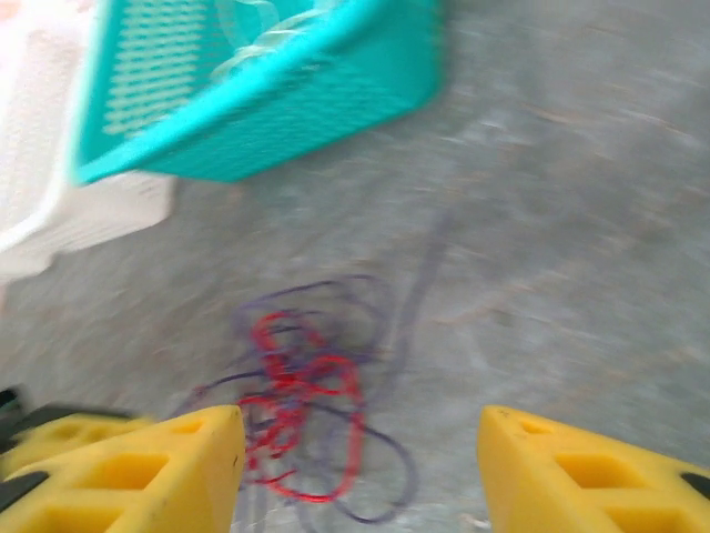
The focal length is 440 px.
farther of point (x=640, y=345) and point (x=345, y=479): Point (x=345, y=479).
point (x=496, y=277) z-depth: 8.2 inches.
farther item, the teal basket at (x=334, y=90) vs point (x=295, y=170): Point (x=295, y=170).
